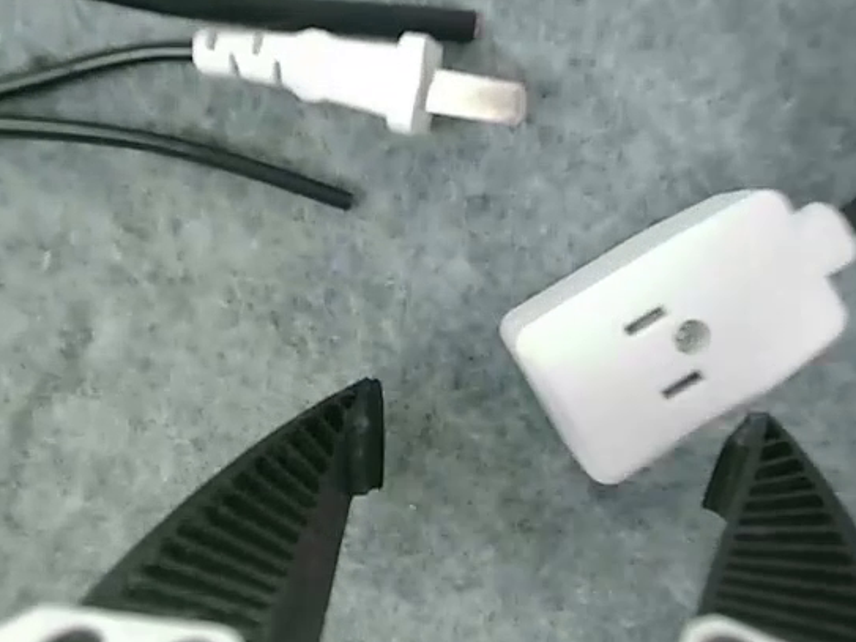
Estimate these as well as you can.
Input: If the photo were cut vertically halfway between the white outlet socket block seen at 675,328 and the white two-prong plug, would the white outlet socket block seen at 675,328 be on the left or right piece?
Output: Right.
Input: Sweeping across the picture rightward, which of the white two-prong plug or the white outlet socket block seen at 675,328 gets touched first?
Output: The white two-prong plug.
